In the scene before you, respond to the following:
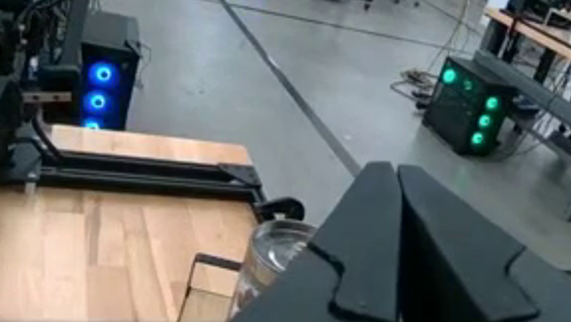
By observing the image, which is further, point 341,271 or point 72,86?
point 72,86

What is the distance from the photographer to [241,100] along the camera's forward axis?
3.566 meters

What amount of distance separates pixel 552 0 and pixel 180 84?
6.458 ft

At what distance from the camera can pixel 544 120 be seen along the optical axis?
4.192 meters

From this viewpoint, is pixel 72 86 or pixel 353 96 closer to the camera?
pixel 72 86

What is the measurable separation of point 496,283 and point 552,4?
3.298 metres

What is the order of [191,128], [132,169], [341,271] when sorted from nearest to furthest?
[341,271], [132,169], [191,128]

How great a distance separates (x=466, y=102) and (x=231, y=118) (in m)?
1.387

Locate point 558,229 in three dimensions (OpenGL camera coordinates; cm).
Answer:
(140.2, -35.2, -327.8)

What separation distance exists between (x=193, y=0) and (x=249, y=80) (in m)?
1.433

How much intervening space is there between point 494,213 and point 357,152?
764 mm

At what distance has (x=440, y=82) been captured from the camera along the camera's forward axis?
3.868 metres

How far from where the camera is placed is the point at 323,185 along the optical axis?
2989mm

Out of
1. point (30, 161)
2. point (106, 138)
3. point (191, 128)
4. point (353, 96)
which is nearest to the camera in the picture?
point (30, 161)

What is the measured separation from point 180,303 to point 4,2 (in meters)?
0.384

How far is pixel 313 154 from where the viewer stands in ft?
10.660

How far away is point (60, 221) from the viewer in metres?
0.829

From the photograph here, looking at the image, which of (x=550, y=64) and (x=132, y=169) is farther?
(x=550, y=64)

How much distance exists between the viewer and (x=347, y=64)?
15.269 feet

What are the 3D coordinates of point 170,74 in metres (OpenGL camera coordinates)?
(-0.624, 0.479, -3.578)

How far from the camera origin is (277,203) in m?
0.960

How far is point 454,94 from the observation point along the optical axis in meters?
3.779

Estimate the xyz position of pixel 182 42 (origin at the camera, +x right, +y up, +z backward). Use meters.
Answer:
(-0.644, 0.750, -4.090)
